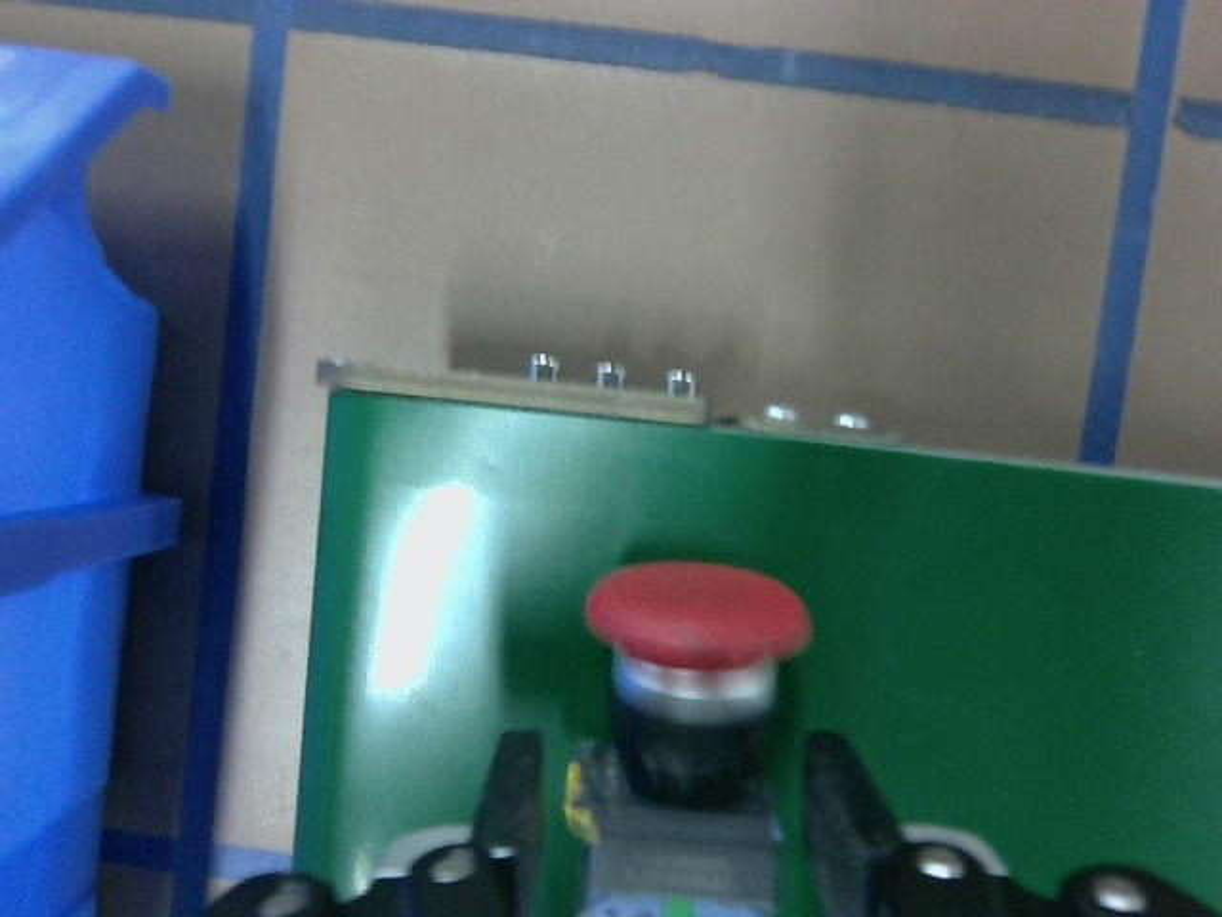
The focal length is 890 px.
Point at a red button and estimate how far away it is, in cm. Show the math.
Position in the image: (695, 616)
Opposite edges: (585, 617), (808, 617)
Size in pixels = 808 - 585 = 223 px
Actual size: about 4.3 cm
Distance from the camera = focal length * actual size / size in pixels = 890 * 4.3 / 223 = 17.2 cm
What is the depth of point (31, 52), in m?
0.197
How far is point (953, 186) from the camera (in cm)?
24.1
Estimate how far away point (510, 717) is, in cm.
18.2
